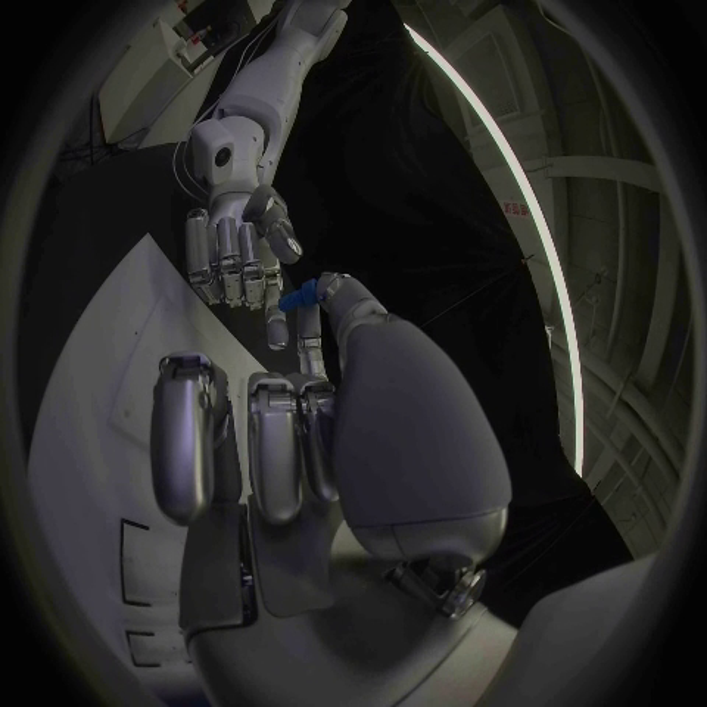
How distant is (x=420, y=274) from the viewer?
0.809 metres

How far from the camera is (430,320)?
2.843 ft

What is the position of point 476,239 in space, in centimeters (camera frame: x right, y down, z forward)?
(65.5, -46.4, 81.6)

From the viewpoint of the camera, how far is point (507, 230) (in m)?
0.848

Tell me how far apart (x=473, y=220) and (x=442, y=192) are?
209 mm

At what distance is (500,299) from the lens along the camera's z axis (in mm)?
815

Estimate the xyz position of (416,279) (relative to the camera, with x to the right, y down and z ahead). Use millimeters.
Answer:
(299, -258, 809)

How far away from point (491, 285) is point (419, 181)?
560 mm

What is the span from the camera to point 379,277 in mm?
785

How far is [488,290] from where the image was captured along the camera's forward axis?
85.0 centimetres

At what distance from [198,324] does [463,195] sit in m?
1.139

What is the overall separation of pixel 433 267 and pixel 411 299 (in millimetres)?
165

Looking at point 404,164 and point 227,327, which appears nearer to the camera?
point 227,327

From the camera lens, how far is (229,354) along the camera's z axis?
226mm

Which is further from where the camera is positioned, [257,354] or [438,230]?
[438,230]

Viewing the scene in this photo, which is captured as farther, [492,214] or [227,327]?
[492,214]

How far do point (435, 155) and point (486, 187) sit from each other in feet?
1.216

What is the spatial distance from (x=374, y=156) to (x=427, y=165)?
10.46 inches

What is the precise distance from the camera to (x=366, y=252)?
75.7 cm

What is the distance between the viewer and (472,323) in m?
0.823

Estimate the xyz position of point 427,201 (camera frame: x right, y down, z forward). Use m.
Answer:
(0.362, -0.550, 0.749)
